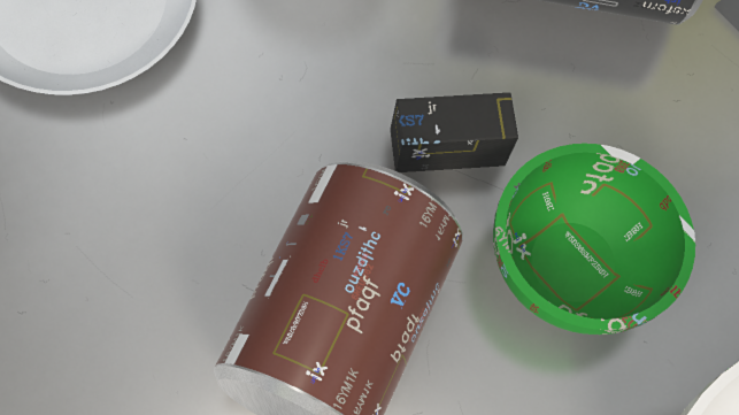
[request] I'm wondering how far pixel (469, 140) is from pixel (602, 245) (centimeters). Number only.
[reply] 8.6
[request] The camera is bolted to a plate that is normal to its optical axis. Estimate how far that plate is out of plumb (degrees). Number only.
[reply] 66
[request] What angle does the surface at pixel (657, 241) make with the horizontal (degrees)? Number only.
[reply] 62
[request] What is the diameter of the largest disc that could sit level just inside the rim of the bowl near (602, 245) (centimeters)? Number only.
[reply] 8.2
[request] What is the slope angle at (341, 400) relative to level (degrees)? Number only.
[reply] 32
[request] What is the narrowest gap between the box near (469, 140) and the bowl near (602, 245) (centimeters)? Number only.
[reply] 1.5
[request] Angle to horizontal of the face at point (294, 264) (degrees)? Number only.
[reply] 38
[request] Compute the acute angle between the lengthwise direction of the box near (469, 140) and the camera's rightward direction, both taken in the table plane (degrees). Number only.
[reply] 6
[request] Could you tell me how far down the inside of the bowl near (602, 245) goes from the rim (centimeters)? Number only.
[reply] 3.8
